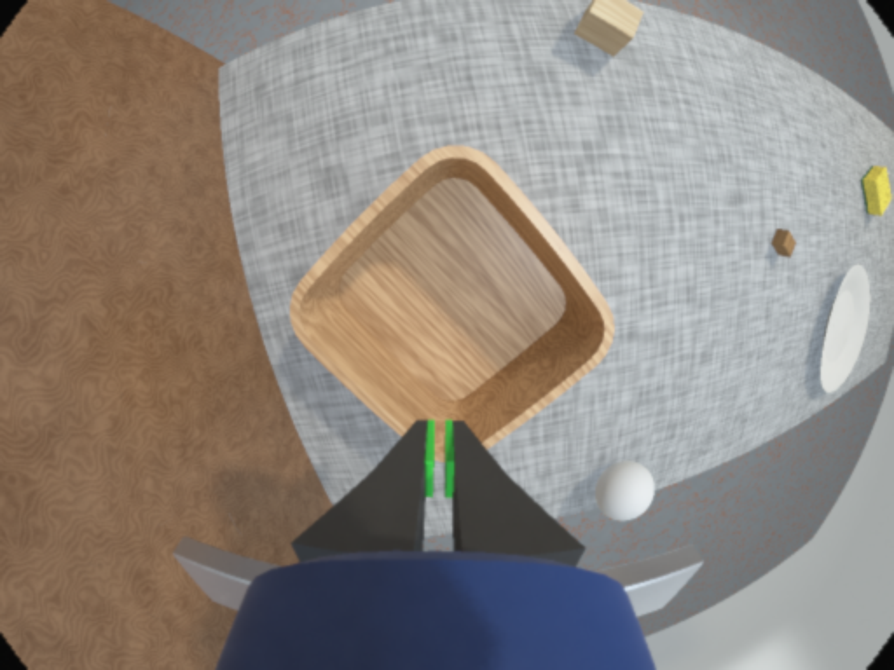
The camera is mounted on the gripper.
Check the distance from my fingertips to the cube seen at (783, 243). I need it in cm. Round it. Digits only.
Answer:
41
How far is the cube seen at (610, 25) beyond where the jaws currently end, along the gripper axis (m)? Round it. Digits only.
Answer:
0.14
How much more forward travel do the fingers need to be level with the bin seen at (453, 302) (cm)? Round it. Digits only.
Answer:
17
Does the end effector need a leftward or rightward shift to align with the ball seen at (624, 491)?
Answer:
right
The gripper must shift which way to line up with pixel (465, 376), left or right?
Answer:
right
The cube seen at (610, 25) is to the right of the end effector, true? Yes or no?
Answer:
yes
